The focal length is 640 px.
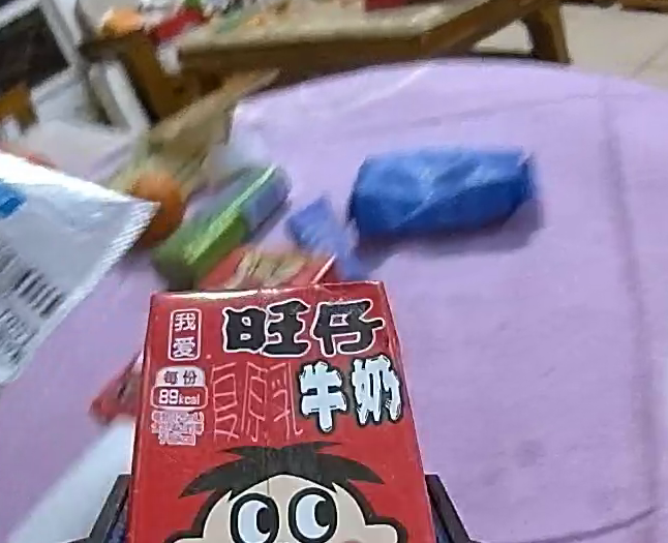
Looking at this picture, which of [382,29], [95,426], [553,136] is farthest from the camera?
[382,29]

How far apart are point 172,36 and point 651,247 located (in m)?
3.32

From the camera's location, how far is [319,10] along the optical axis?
2223 millimetres

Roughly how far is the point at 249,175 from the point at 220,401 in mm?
296

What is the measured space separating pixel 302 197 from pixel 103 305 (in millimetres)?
134

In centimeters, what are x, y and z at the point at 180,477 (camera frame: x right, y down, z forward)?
(-2.5, 3.4, 10.0)

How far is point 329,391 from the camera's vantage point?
113 mm

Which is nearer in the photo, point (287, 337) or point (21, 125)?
point (287, 337)

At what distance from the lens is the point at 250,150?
47.0 cm

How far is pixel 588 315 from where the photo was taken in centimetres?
23.4

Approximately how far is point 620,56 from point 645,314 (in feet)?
8.43

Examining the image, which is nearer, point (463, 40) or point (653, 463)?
point (653, 463)

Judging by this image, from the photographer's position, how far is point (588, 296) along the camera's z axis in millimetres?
242

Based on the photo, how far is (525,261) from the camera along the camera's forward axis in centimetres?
27.3

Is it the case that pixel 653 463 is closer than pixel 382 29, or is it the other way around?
pixel 653 463

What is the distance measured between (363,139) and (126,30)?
3098mm

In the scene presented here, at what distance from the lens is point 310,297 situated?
12.8 cm

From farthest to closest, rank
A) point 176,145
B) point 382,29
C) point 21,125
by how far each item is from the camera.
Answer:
point 21,125
point 382,29
point 176,145

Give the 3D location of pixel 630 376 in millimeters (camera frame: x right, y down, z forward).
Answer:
(103, 34, 203)

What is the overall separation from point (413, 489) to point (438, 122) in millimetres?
338

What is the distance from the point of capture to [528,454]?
19.4 centimetres

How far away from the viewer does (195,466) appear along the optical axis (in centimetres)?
10.2

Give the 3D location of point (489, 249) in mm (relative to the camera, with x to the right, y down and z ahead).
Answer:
(71, -11, 288)
